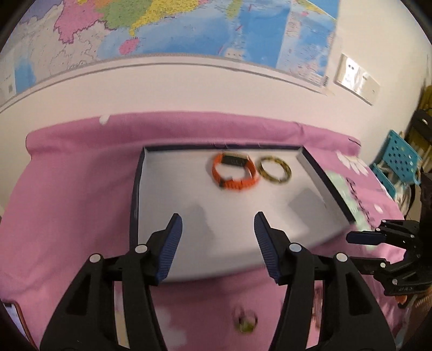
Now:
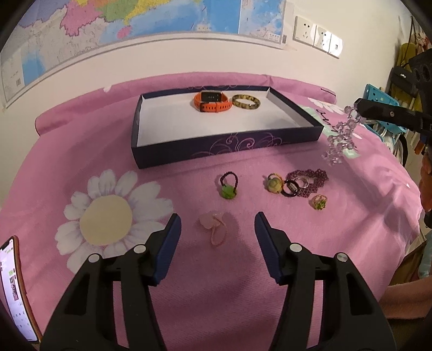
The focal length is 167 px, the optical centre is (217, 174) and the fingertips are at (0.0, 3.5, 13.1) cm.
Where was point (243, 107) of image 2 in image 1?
[272, 180]
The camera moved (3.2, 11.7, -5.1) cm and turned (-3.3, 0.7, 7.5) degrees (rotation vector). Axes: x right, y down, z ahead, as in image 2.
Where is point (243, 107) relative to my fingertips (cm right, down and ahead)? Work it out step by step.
Same point in image 1: (272, 180)
Lens distortion: too large to triangulate
Depth: about 30.5 cm
Right of the camera: about 5.1 cm
Down from the camera: about -13.2 cm
Offset = (right, down, depth) - fingertips = (5.1, -13.2, 30.5) - (0.0, 3.5, 13.1) = (5.1, -16.7, 17.4) cm
Would closing now pinch that exact spot? no
